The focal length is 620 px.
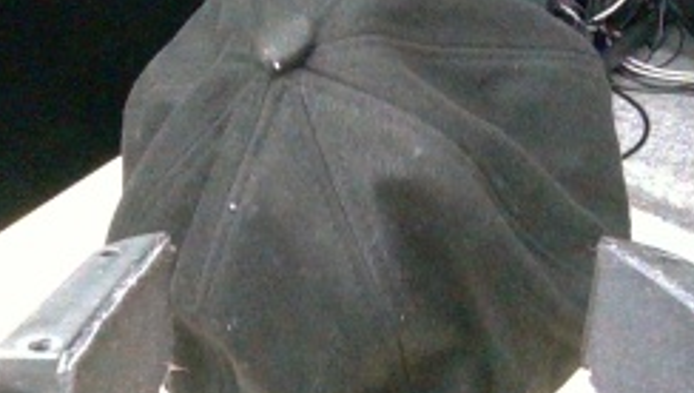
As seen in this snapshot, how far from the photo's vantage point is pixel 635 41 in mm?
1635

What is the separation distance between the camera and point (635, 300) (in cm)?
8.9

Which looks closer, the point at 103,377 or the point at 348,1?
the point at 103,377

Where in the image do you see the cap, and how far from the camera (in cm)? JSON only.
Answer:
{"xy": [371, 226], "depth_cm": 18.1}

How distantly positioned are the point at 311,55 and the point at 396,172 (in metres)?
0.045

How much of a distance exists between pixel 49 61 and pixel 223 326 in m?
1.116

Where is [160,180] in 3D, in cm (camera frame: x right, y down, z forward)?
(-6.5, -0.5, 21.1)

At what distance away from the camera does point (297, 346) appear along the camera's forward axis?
0.624 ft

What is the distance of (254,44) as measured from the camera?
0.200 meters

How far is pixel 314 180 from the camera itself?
183mm

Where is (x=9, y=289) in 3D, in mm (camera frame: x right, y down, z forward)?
(-285, 78, 505)

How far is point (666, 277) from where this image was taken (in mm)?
84

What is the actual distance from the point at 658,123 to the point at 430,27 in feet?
4.933

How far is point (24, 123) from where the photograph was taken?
114.7 centimetres

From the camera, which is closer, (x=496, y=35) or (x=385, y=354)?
(x=385, y=354)

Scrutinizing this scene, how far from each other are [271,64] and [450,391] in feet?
0.400

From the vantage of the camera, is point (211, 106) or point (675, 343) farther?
point (211, 106)

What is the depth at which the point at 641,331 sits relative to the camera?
0.088 m
